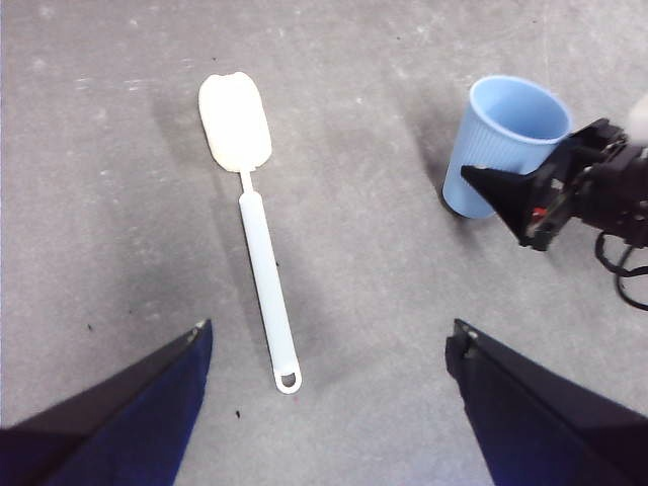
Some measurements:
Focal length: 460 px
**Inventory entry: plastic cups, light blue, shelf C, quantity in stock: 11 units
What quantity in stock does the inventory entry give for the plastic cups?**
The entry lists 11 units in stock.

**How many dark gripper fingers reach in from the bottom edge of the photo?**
There are two dark gripper fingers at the bottom edge.

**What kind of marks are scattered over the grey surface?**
Small dark specks

**I want to know how far the point at (474, 264) is from the camera. (Unit: inches)**
Depth: 17.3 inches.

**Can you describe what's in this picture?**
A white long-handled utensil lies on a grey surface, with a light blue cup and part of a black mechanical device to its right.

